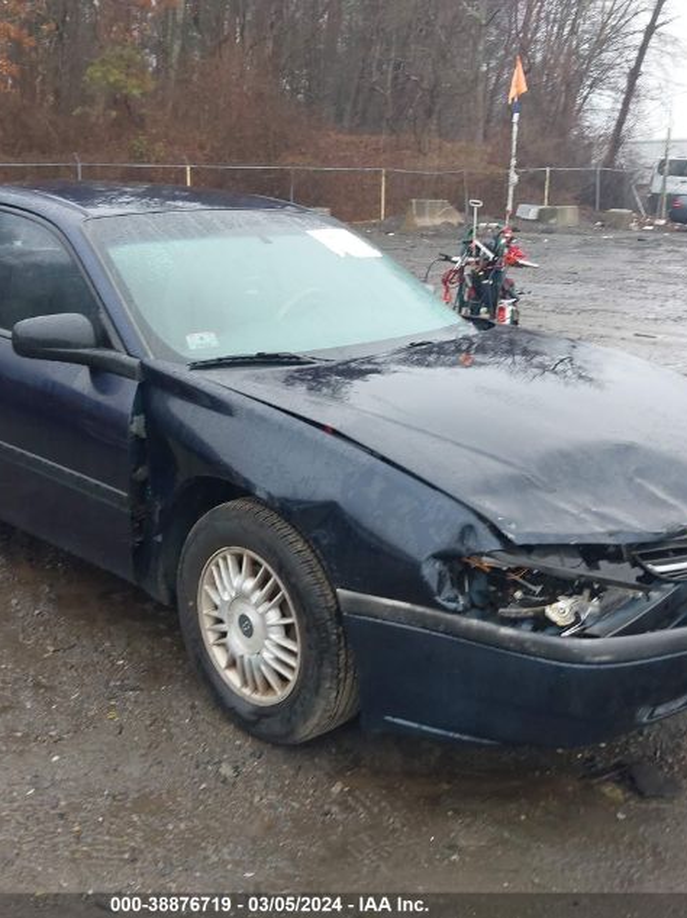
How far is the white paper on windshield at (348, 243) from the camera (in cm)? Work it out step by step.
Endpoints: (306, 231), (381, 256)
Real size ≈ 35.0 cm
Apparent size = √((381 - 306)² + (256 - 231)²) = 79 px
Focal length ≈ 1060 px
Depth = focal length · real size / apparent size = 1060 · 35.0 / 79 = 469.6 cm
